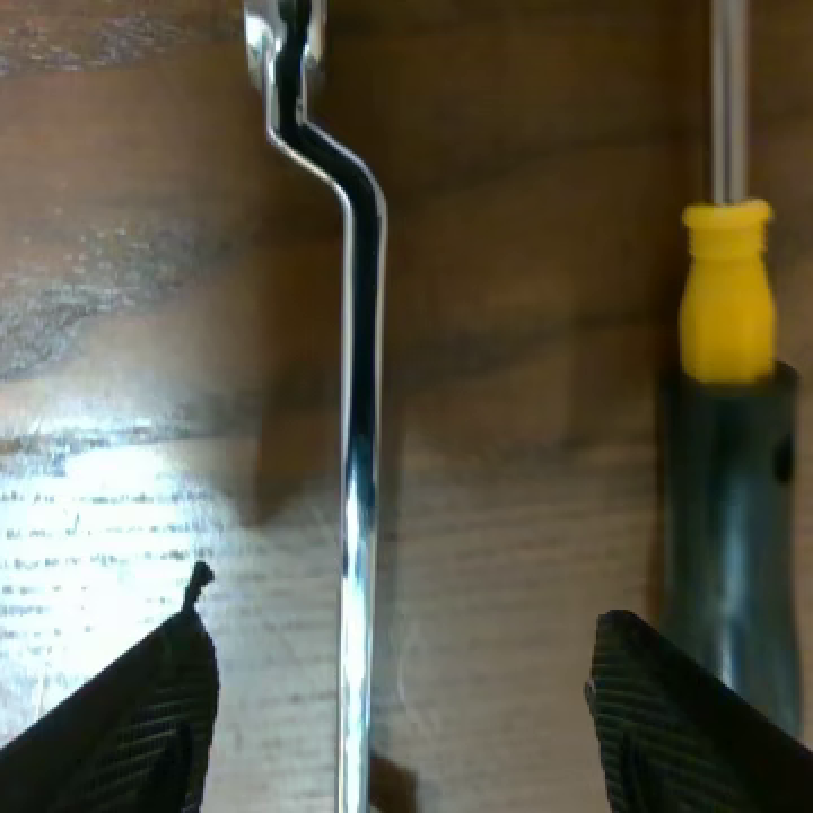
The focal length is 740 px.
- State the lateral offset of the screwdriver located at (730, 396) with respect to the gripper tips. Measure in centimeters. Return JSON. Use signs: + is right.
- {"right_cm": 4.5}
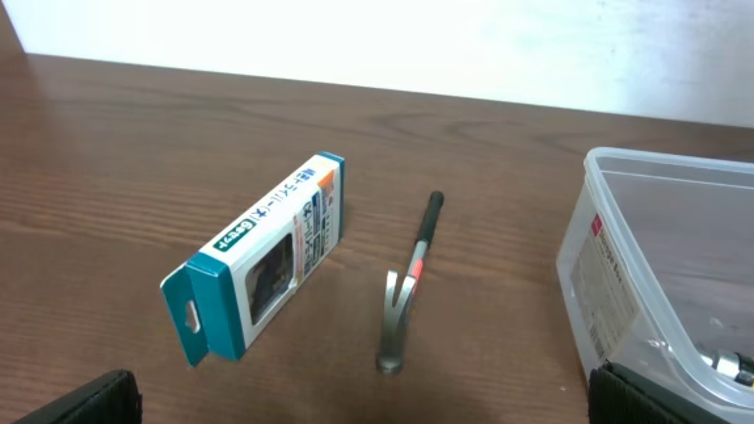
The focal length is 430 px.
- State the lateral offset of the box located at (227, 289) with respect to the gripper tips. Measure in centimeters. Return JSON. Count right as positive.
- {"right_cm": -7.9}
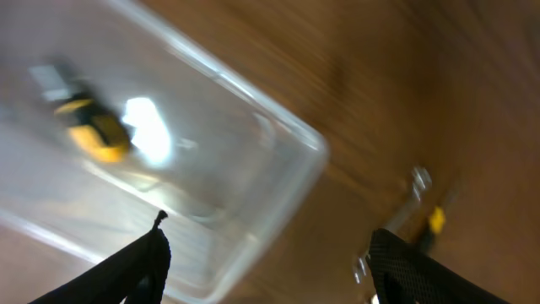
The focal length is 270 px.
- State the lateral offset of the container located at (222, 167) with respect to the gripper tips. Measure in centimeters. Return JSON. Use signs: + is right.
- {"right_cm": -5.3}
